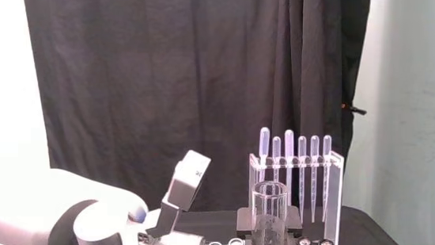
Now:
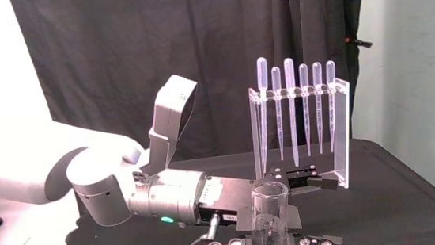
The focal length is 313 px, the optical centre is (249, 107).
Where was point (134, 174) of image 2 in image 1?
[139, 234]
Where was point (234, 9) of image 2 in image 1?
[239, 66]
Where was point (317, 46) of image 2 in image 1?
[315, 112]
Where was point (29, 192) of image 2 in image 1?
[32, 240]
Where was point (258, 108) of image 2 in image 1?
[257, 174]
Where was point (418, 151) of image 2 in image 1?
[406, 221]
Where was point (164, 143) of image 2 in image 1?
[174, 212]
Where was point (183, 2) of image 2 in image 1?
[192, 55]
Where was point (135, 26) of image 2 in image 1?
[143, 72]
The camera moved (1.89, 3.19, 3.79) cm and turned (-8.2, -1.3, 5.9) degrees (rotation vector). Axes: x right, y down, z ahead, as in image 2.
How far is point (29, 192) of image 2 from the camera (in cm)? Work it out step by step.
Match in image 1: (32, 240)
Lens distortion: small
Without the rotation = (32, 240) rotated by (8.2, 1.3, -5.9) degrees = (65, 208)
Disparity in x = 65 - 29 = 36 px
Pixels from centre = 65 - 249 = -184 px
Depth = (focal length · move right - pixels from centre · move ahead) / disparity = (313 · 1.89 - (-184) · 3.79) / 36 = (591.57 - (-697.36)) / 36 = 1288.93 / 36 = 35.8 cm
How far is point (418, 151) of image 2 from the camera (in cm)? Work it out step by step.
Match in image 1: (406, 221)
Lens distortion: small
Without the rotation = (406, 221) rotated by (8.2, 1.3, -5.9) degrees = (417, 157)
Disparity in y = 157 - 151 = 6 px, too small to triangulate
Depth ≈ 102.7 cm
